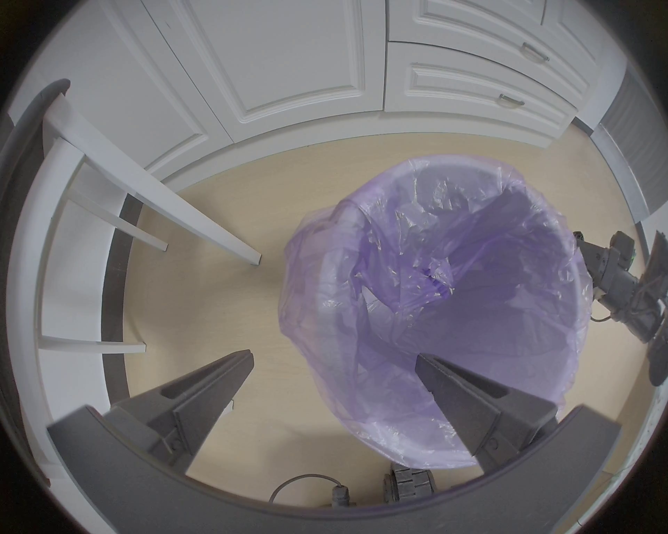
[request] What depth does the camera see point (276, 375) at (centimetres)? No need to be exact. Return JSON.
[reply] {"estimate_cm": 31}
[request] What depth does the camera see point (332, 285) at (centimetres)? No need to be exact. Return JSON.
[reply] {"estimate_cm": 10}
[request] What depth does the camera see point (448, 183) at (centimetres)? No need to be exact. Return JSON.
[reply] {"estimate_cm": 12}
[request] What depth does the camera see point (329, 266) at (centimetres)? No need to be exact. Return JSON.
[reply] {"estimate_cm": 11}
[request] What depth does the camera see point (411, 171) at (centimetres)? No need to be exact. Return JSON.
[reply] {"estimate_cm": 12}
